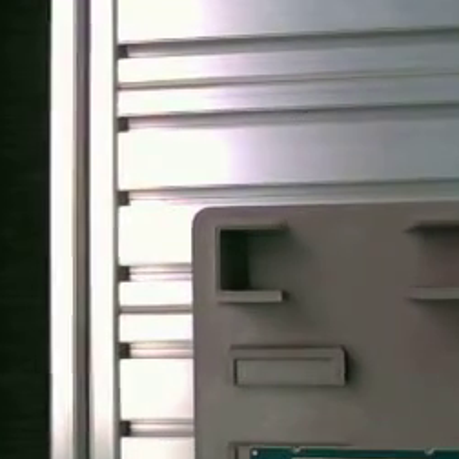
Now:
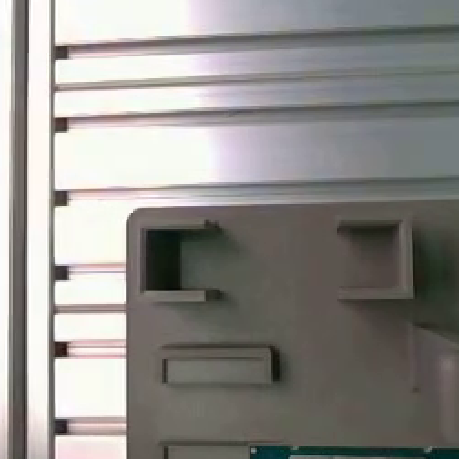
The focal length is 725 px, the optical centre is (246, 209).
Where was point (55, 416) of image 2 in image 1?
[120, 417]
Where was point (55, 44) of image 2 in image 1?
[117, 43]
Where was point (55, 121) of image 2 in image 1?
[118, 120]
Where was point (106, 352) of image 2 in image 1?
[170, 353]
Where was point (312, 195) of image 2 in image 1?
[378, 195]
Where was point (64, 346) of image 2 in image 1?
[127, 347]
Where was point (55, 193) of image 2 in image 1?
[118, 194]
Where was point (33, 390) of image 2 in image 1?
[97, 391]
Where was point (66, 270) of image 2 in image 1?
[128, 271]
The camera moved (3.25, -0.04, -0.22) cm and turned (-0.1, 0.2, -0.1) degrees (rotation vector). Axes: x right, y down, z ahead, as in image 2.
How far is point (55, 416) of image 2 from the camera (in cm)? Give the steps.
Match in image 1: (120, 417)
Lens distortion: small
With the camera's turn undone = (120, 417) rotated by (0.1, -0.2, 0.1) degrees = (117, 416)
Disparity in x = 117 - 55 = 62 px
Pixels from centre = 117 - 246 = -129 px
Depth = (focal length * move right - pixels from centre * move ahead) / disparity = (725 * 3.25 - (-129) * (-0.22)) / 62 = (2356.25 - 28.38) / 62 = 2327.87 / 62 = 37.5 cm
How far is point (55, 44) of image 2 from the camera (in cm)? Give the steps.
Match in image 1: (117, 43)
Lens distortion: small
With the camera's turn undone = (117, 43) rotated by (0.1, -0.2, 0.1) degrees = (115, 41)
Disparity in x = 115 - 55 = 60 px
Pixels from centre = 115 - 246 = -131 px
Depth = (focal length * move right - pixels from centre * move ahead) / disparity = (725 * 3.25 - (-131) * (-0.22)) / 60 = (2356.25 - 28.82) / 60 = 2327.43 / 60 = 38.8 cm
